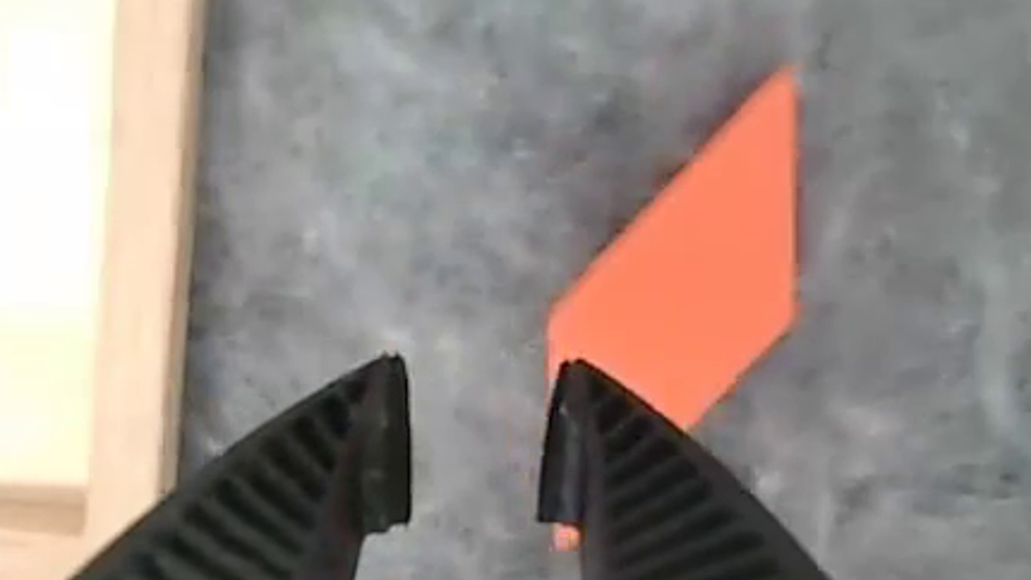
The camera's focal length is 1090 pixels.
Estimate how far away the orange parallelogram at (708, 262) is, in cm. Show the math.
True span ≈ 2.8 cm
Edge pixels: (648, 205), (783, 334)
Span in the image = √((783 − 648)² + (334 − 205)²) = 187 px
Depth = focal length × true span ÷ span in the image = 1090 × 2.8 ÷ 187 = 16.3 cm
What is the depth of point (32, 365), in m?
0.160
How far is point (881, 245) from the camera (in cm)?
16.0
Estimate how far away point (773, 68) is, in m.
0.156
